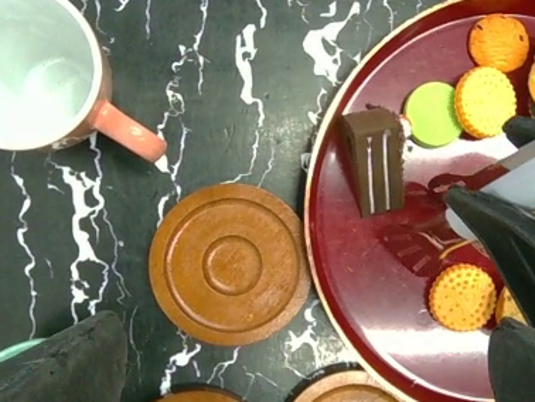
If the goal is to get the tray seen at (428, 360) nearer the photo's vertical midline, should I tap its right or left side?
right
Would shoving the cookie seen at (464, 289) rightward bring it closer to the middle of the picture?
no
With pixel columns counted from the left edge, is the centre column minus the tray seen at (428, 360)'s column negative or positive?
negative
